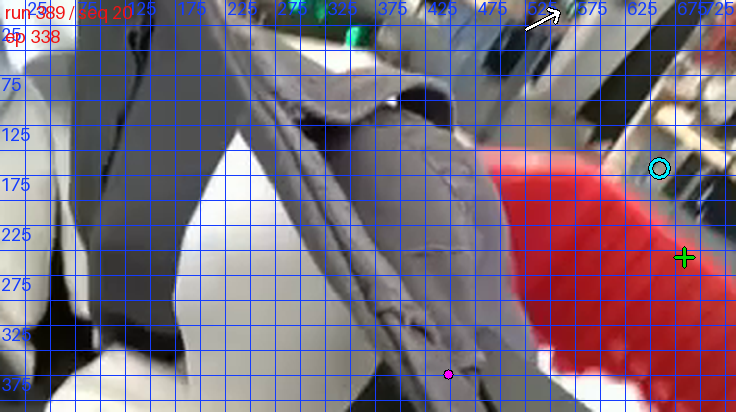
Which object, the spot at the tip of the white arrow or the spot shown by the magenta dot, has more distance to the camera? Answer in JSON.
{"answer": "spot at the tip of the white arrow"}
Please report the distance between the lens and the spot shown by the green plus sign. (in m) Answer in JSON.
{"answer_m": 0.802}
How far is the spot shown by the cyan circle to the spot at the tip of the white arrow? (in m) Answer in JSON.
{"answer_m": 0.837}
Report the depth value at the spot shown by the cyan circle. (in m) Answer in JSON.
{"answer_m": 3.105}
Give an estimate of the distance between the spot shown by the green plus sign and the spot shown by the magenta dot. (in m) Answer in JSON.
{"answer_m": 0.794}
